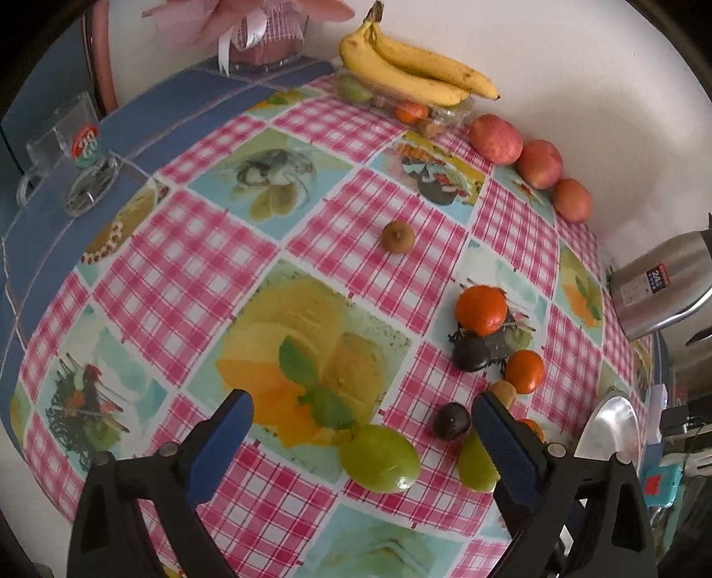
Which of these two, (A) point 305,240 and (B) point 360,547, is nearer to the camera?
(B) point 360,547

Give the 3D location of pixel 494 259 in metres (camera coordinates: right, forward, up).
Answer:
(0.130, 0.241, 0.052)

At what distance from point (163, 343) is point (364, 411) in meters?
0.14

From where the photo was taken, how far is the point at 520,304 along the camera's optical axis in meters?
0.23

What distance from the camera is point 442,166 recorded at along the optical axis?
0.27 metres

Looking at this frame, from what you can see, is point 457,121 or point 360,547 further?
point 457,121

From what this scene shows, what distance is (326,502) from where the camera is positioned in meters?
0.14

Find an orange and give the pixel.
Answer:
(535,428)

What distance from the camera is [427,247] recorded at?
225 millimetres

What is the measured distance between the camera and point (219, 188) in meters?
0.20

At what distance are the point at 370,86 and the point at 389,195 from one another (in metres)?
0.17

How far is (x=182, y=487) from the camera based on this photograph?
0.05 m

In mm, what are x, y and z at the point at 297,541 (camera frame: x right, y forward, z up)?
(-41, 126, -147)

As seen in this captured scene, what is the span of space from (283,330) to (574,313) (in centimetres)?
31.4

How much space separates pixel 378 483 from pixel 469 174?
12.72 inches

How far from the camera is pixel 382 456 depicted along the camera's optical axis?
0.431 feet

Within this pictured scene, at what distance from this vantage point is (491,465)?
14.2 cm

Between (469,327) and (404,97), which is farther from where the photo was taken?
(404,97)
